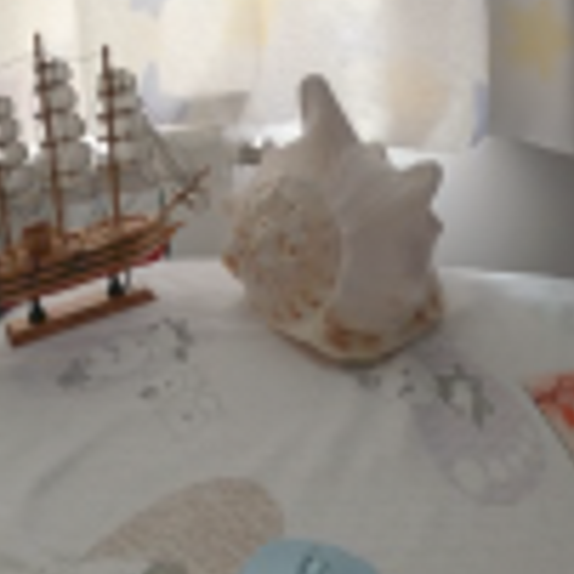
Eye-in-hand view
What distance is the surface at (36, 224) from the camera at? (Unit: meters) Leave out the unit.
0.336
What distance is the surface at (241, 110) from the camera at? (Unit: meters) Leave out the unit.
0.638
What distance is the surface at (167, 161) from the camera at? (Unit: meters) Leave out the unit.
0.393
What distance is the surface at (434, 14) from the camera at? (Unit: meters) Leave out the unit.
0.476
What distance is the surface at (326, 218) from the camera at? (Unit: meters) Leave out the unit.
0.338
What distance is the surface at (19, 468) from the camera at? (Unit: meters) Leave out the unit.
0.237
